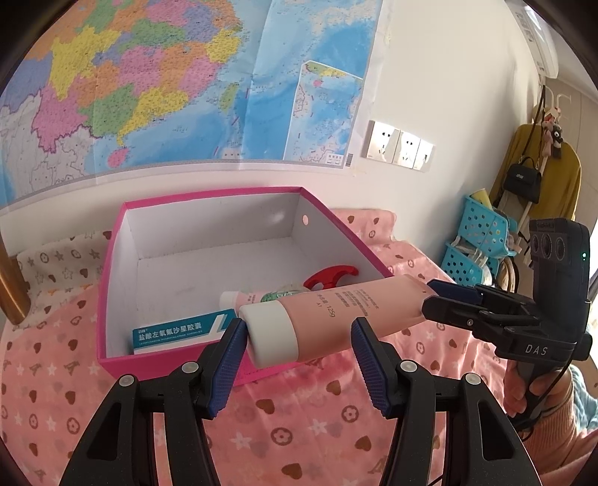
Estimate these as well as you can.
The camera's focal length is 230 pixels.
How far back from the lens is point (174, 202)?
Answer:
~286 millimeters
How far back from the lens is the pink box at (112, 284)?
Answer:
~171 millimeters
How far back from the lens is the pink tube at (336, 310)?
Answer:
~129 millimeters
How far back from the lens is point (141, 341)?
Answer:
~177 millimeters
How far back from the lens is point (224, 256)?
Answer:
~362 millimeters
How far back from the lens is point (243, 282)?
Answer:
~327 millimeters
